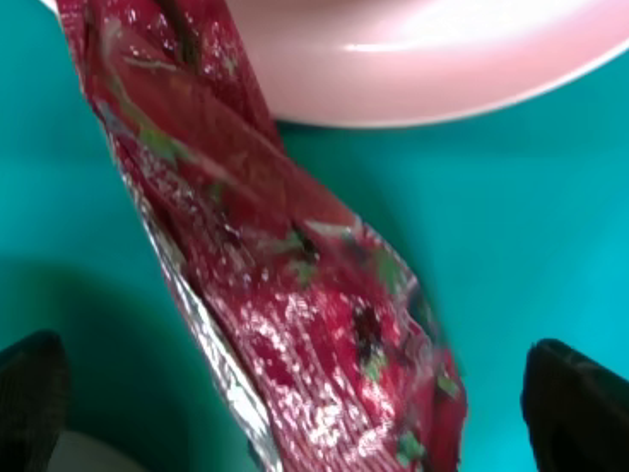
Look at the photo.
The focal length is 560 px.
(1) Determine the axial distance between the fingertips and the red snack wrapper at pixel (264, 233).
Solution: 1.2 centimeters
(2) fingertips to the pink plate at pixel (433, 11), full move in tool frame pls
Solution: right by 3.0 centimeters, then up by 4.9 centimeters, then forward by 5.3 centimeters
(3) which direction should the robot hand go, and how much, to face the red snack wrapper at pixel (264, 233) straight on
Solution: left by 0.5 centimeters, then up by 1.9 centimeters
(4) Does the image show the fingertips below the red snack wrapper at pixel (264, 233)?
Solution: yes
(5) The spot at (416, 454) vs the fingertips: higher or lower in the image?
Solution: lower
